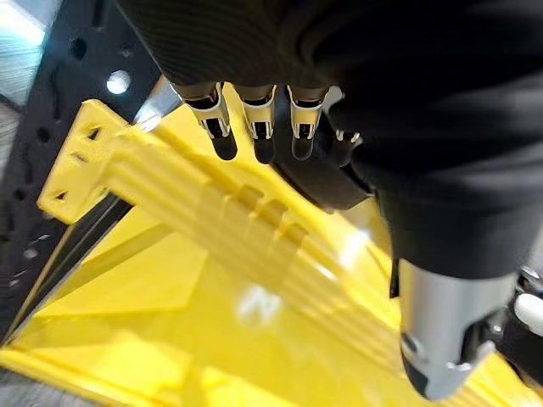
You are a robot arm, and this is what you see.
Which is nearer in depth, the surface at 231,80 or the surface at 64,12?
Looking at the surface at 231,80 and the surface at 64,12, what sits nearer the lens is the surface at 231,80.
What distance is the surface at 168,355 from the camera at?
The depth at the surface at 168,355 is 444 millimeters.
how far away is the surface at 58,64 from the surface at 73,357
Between the surface at 73,357 and the surface at 58,64, the distance is 386 millimeters.
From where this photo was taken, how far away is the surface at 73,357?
The image puts the surface at 73,357 at a depth of 355 millimeters.
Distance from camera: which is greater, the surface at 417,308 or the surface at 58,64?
Out of the surface at 417,308 and the surface at 58,64, the one further from the camera is the surface at 58,64.
